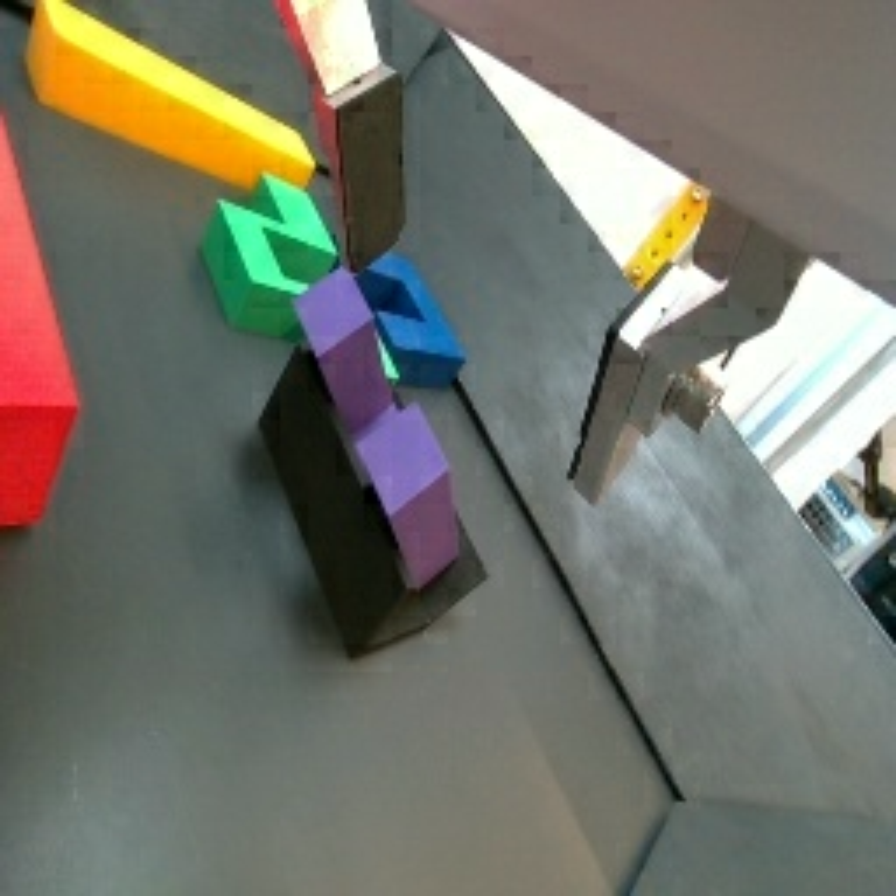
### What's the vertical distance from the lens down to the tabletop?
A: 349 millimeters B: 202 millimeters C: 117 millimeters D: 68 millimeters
B

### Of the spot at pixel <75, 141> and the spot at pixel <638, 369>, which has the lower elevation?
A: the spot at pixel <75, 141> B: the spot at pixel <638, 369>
A

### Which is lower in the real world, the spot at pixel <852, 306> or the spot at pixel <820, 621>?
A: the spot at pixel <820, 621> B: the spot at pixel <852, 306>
A

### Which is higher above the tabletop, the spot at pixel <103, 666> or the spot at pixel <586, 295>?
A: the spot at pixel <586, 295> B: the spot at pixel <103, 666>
A

